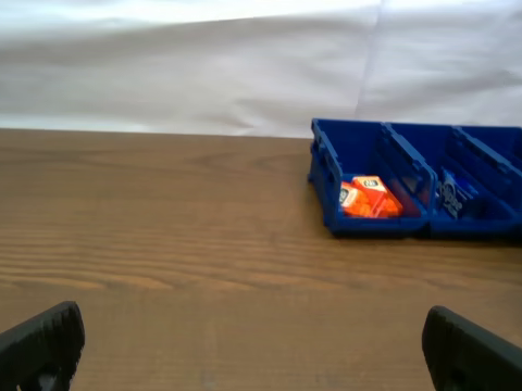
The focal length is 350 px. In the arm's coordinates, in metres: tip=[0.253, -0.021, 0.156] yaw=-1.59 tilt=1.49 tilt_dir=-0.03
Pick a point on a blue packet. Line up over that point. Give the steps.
Blue packet: pixel (460, 200)
Where the gripper would land: below the image
Gap right in the image ≈ 0.235 m
Gap up in the image ≈ 0.291 m
Image right, in the arm's axes = (cos(yaw), sin(yaw)) = (cos(-1.59), sin(-1.59)) = (-0.019, -1.000)
Image up, in the arm's axes = (-sin(yaw), cos(yaw)) = (1.000, -0.019)
Move = gap right × image right + gap up × image up = 0.235 × (-0.019, -1.000) + 0.291 × (1.000, -0.019) = (0.287, -0.241) m
Goal = tip + move = (0.253, -0.021) + (0.287, -0.241) = (0.540, -0.262) m
Distance to move = √(0.287² + (-0.241)²) = 0.375 m
Lined up before the move (within 0.02 m)? 0.375 ≥ 0.02, so no
